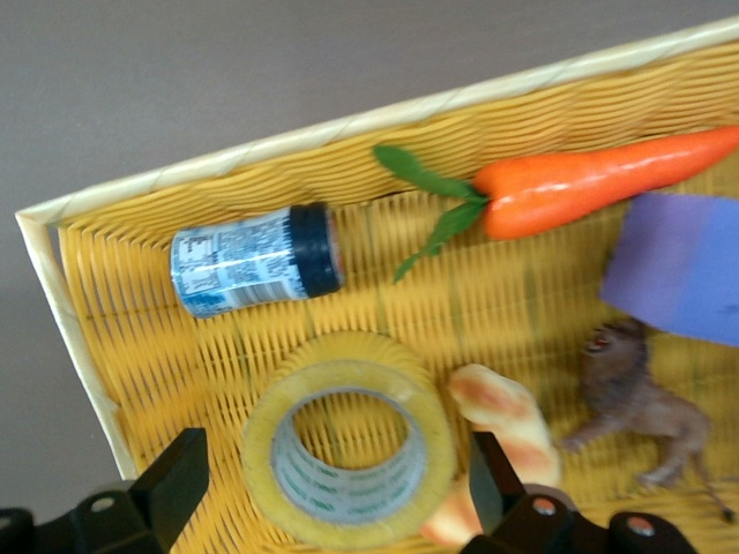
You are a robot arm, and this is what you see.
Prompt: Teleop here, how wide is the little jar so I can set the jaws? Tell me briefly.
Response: In reality, the little jar is 4.1 centimetres wide.

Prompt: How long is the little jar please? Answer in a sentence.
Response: Measured along its longest side, the little jar is about 8.2 centimetres.

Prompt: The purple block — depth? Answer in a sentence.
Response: The camera is separated from the purple block by 19.7 centimetres.

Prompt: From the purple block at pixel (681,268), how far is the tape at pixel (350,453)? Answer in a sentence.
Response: Between the purple block and the tape, the distance is 21.4 centimetres.

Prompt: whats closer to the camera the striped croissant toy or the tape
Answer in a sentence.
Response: Between the tape and the striped croissant toy, the nearer to the camera turns out to be the striped croissant toy.

